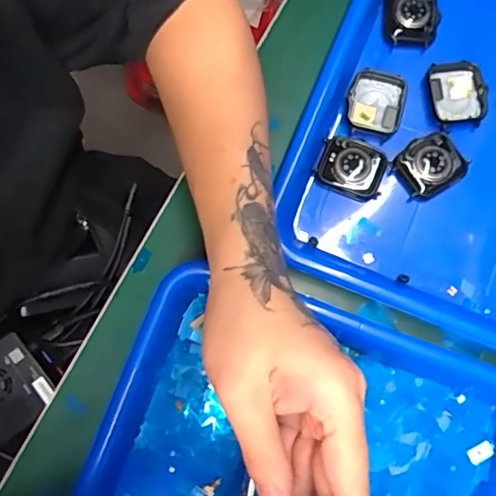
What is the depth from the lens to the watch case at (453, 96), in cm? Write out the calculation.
Edge pixels: (457, 62), (457, 123)
Real span across the line of sight: about 4.2 cm
Apparent span = 123 - 62 = 61 px
Focal length: about 510 px
Depth = focal length * real span / apparent span = 510 * 4.2 / 61 = 35.1 cm
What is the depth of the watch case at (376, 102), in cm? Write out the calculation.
Edge pixels: (382, 72), (367, 131)
Real span across the line of sight: about 4.3 cm
Apparent span = sqrt((382 - 367)^2 + (131 - 72)^2) = 61 px
Depth = focal length * real span / apparent span = 510 * 4.3 / 61 = 36.0 cm
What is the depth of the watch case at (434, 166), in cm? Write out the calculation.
Edge pixels: (403, 184), (456, 147)
Real span across the line of sight: about 4.4 cm
Apparent span = sqrt((456 - 403)^2 + (184 - 147)^2) = 65 px
Depth = focal length * real span / apparent span = 510 * 4.4 / 65 = 34.5 cm
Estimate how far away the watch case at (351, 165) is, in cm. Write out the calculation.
Edge pixels: (320, 155), (382, 179)
Real span across the line of sight: about 4.5 cm
Apparent span = sqrt((382 - 320)^2 + (179 - 155)^2) = 66 px
Depth = focal length * real span / apparent span = 510 * 4.5 / 66 = 34.8 cm
